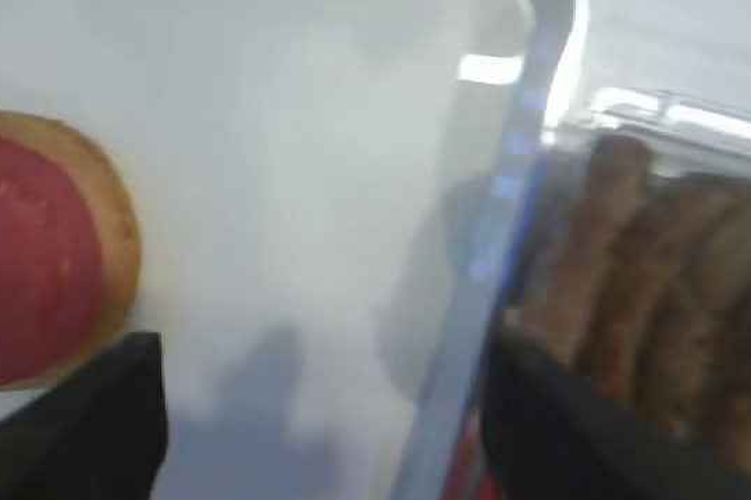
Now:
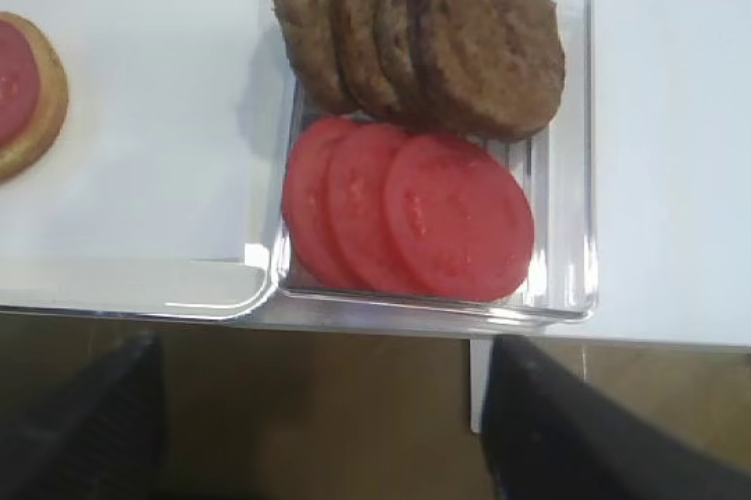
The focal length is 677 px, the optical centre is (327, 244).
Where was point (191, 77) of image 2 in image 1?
[322, 254]
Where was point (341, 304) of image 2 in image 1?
out of view
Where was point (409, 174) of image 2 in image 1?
out of view
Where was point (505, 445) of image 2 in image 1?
on the gripper
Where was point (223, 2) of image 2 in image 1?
[385, 131]
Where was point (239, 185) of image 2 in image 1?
[372, 433]
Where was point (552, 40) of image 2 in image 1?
out of view
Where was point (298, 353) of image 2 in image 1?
hidden
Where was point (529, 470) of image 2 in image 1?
on the gripper
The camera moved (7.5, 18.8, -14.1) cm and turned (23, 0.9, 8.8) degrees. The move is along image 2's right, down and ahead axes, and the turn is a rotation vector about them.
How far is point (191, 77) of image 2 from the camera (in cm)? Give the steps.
Same point in image 1: (322, 254)
Lens distortion: small
Corrected for the turn = (322, 254) rotated by (-23, -0.9, -8.8) degrees = (334, 544)
Disparity in y = 544 − 77 = 467 px
Pixels from centre = 544 − 244 = 300 px
Depth = (focal length × move down − pixels from centre × move ahead) / disparity = (677 × 18.8 − 300 × (-14.1)) / 467 = (12727.6 − (-4230)) / 467 = 16957.6 / 467 = 36.3 cm
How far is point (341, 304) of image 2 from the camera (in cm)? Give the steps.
Same point in image 1: out of view, so can't triangulate
Depth ≈ 32.1 cm
